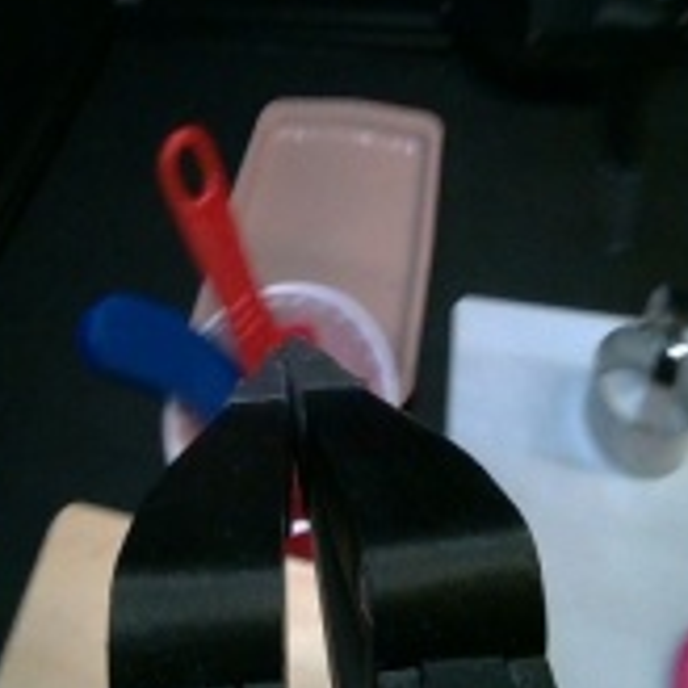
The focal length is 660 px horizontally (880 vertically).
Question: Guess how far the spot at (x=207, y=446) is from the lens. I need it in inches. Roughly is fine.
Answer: 4

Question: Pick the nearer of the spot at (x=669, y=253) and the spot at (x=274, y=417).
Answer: spot at (x=274, y=417)

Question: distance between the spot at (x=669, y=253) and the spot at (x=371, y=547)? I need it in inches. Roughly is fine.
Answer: 17

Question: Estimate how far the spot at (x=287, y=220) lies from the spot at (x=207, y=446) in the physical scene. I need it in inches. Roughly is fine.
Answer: 15

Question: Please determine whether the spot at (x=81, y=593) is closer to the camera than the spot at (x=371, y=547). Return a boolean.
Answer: False

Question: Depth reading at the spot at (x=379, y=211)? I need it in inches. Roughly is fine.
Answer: 19

